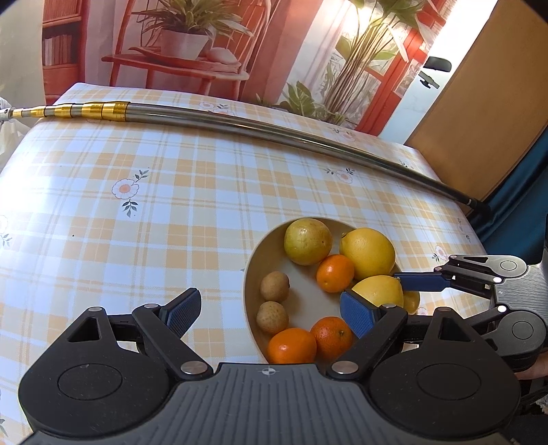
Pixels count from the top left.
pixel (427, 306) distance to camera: 29.0cm
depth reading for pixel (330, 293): 25.1cm
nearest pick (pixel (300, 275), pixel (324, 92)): Pixel (300, 275)
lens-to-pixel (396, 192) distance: 43.5cm
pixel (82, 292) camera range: 17.1cm
